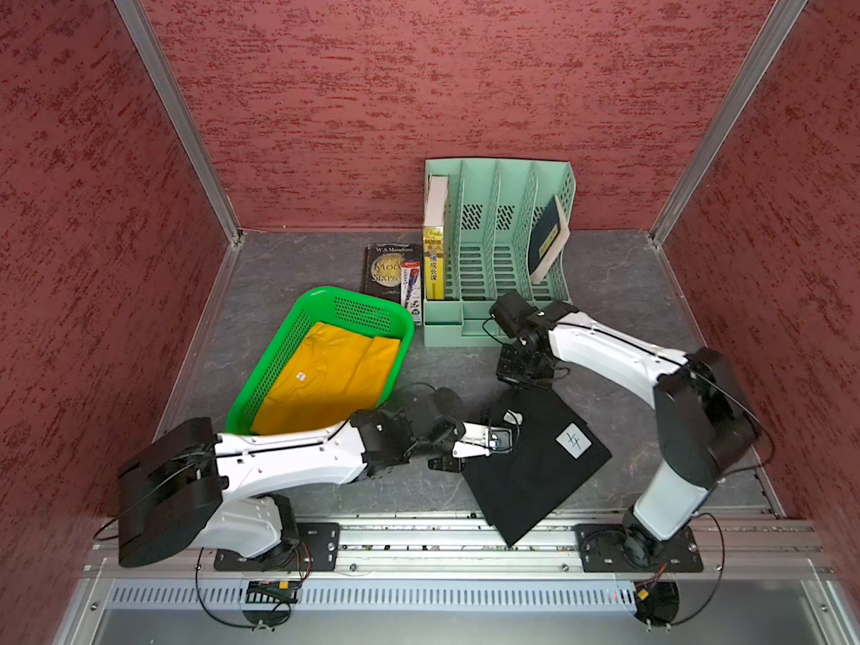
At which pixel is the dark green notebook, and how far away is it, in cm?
(547, 237), 104.2 cm
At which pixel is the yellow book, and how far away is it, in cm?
(434, 224), 87.1 cm
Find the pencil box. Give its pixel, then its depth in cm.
(411, 272), 109.3 cm
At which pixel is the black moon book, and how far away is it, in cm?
(383, 261), 114.0 cm
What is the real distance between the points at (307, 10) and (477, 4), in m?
0.315
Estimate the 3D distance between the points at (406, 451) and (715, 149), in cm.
97.5
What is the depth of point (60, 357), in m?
0.677
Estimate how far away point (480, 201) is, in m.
1.096
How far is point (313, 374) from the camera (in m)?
0.918
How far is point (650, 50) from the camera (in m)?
0.888
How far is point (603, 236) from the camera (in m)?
1.237
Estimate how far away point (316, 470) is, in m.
0.515
